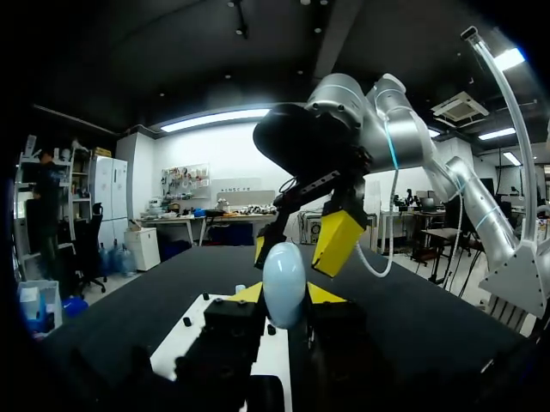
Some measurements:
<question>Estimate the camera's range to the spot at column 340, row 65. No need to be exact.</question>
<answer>Approximately 2.18 meters.</answer>
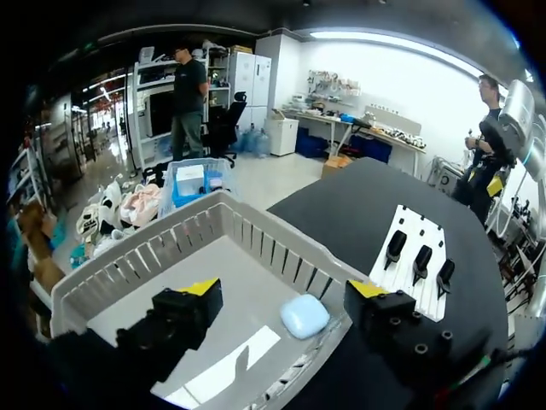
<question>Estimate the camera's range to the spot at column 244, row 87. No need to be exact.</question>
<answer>Approximately 2.53 meters.</answer>
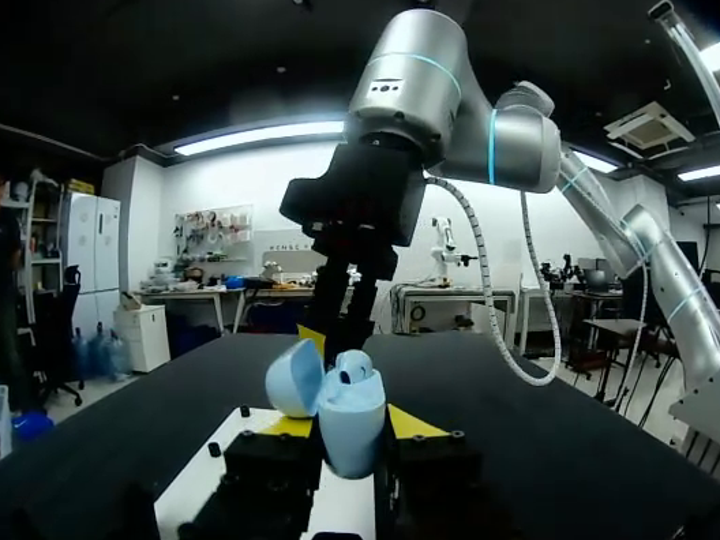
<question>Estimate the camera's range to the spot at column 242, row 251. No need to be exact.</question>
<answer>Approximately 3.19 meters.</answer>
